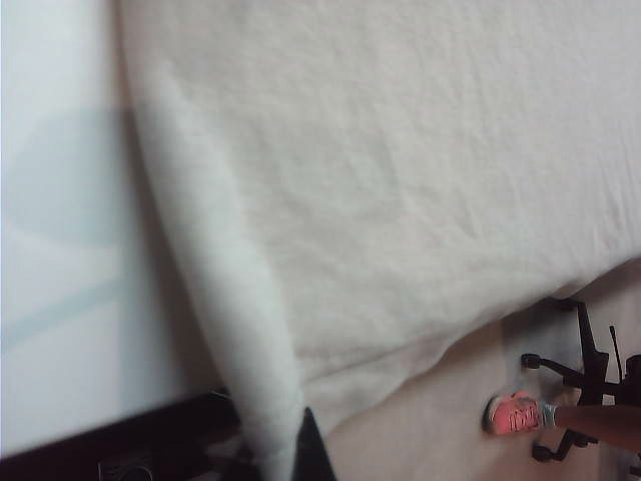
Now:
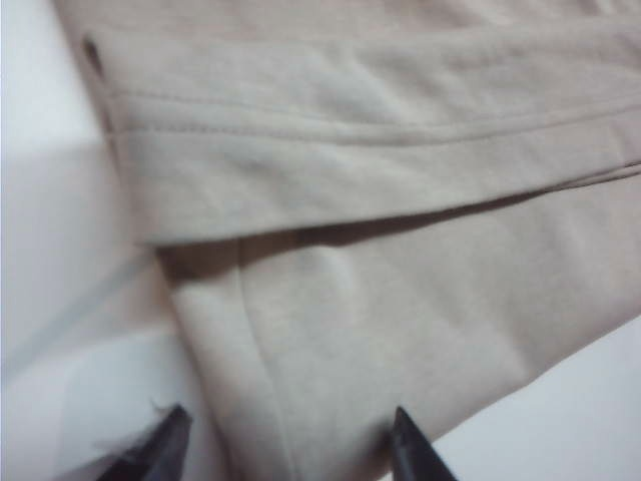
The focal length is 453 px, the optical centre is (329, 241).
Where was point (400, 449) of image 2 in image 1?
on the gripper
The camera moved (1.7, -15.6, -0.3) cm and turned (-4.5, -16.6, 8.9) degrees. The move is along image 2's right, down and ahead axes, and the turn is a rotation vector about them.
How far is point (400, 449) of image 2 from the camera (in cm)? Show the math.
Same point in image 1: it moves with the camera, so can't triangulate
Depth ≈ 8.9 cm
